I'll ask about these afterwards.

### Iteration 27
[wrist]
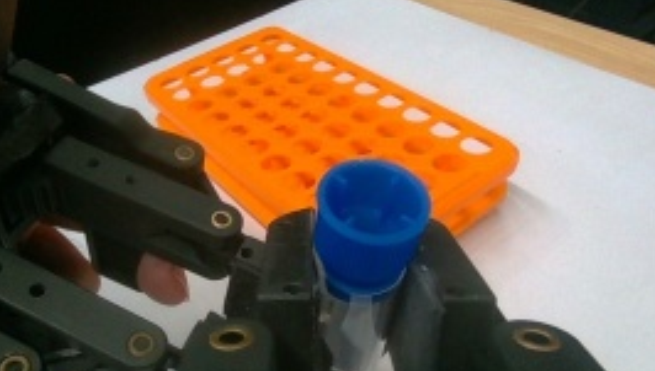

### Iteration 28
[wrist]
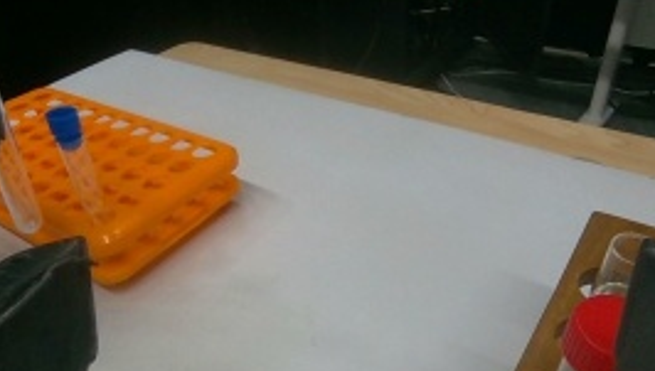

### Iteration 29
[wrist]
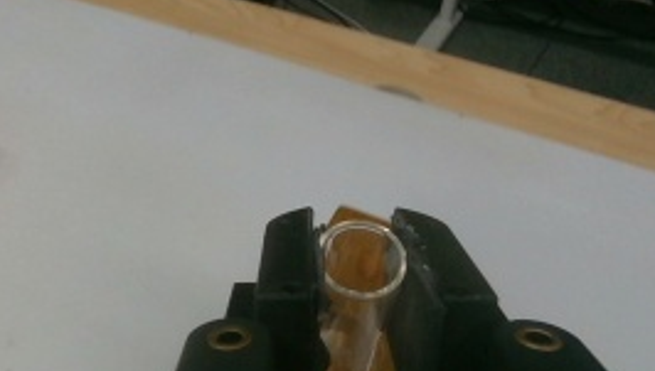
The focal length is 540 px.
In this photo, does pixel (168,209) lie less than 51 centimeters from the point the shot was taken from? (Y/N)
Y
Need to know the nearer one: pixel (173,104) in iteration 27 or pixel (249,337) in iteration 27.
Pixel (249,337) in iteration 27, it seems.
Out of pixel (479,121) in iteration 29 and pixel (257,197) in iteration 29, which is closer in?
Pixel (257,197) in iteration 29, by the look of it.
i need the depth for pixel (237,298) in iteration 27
That's 12.8 centimeters.
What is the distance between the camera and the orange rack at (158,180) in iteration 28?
Looks like 34.9 centimeters.
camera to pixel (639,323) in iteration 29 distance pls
Close to 24.1 centimeters.
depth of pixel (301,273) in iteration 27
I'd estimate 8.0 centimeters.
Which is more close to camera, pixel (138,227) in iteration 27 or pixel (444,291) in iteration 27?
The closer one is pixel (444,291) in iteration 27.
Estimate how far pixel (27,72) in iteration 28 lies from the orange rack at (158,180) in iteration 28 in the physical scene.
Best guess: 95.2 centimeters.
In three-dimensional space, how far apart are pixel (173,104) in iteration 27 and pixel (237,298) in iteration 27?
Roughly 26.9 centimeters.
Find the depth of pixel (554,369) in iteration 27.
Roughly 6.3 centimeters.
